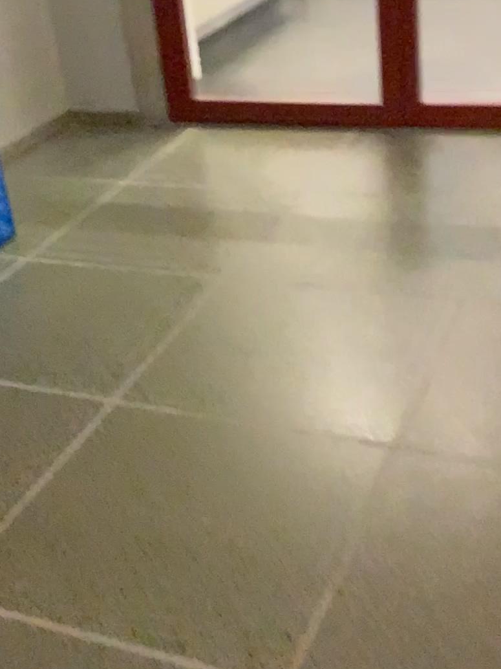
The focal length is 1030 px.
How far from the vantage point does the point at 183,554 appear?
6.81ft

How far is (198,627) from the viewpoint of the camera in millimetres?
1905

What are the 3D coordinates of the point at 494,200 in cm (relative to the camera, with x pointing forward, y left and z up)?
(343, -81, 45)

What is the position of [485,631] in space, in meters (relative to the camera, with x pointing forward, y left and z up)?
(1.83, -0.40, -0.50)

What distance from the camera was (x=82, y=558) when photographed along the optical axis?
2.09m

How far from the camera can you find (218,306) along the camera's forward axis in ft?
9.71

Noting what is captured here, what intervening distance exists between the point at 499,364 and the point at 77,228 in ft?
5.38

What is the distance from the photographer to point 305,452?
2.32 m

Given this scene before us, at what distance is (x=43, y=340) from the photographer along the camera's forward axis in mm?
2876

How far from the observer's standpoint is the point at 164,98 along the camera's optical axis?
4320mm

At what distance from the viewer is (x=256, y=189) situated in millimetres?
3760

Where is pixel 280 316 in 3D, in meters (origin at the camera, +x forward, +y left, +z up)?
(2.88, -0.09, 0.05)

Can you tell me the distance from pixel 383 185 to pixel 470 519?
1.85 m

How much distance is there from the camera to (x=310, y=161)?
400 centimetres
